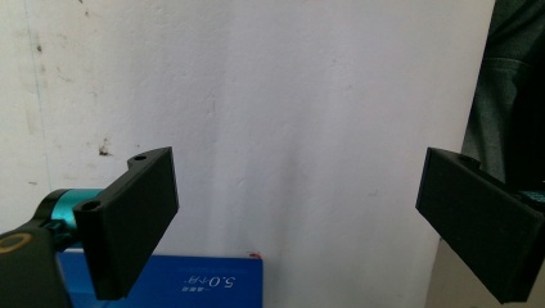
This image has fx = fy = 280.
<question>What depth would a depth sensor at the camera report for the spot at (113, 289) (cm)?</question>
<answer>About 6.9 cm</answer>
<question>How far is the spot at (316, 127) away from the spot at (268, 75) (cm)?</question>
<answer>About 5.0 cm</answer>
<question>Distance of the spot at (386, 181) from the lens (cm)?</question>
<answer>About 21.0 cm</answer>
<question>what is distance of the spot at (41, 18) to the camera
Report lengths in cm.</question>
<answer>About 17.7 cm</answer>
